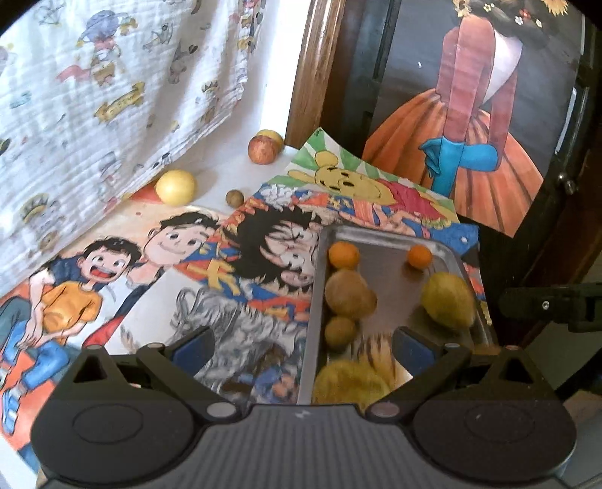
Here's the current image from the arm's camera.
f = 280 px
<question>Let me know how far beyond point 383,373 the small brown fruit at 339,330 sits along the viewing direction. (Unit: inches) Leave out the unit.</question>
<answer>1.9</answer>
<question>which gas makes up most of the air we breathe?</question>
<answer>nitrogen</answer>
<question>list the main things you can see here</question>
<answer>gripper, metal tray, assorted fruits, cartoon pictures, printed cloth, picture of a figure in a skirt</answer>
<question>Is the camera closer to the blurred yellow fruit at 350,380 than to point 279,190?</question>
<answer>yes</answer>
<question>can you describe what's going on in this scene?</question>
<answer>a dark two-fingered gripper is reaching over a surface covered in colourful cartoon pictures. a grey tray holds several round fruits, and a few more sit outside it. a white printed cloth hangs on the left, and a picture of a figure in an orange skirt and blue gloves is at the back.</answer>
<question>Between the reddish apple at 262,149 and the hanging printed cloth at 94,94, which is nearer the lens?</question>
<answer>hanging printed cloth</answer>
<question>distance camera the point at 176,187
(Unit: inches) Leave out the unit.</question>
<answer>13.7</answer>
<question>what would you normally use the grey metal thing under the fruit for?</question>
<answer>it's a tray, normally used for holding, carrying or serving things like food.</answer>
